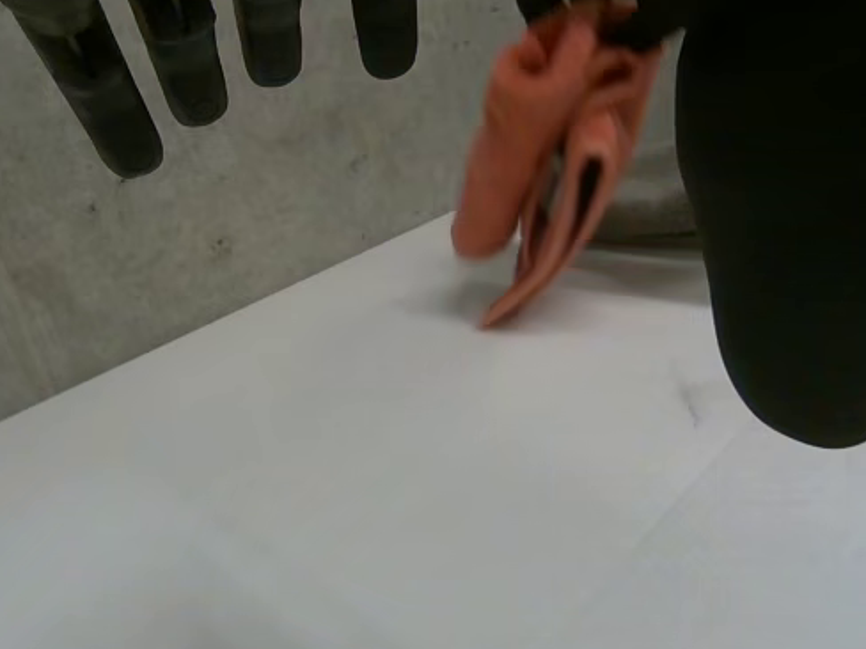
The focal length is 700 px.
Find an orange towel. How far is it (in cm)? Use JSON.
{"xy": [572, 93], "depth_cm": 47.8}
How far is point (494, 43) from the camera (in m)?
0.970
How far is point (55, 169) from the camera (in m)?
0.627
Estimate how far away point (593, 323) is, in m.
0.543
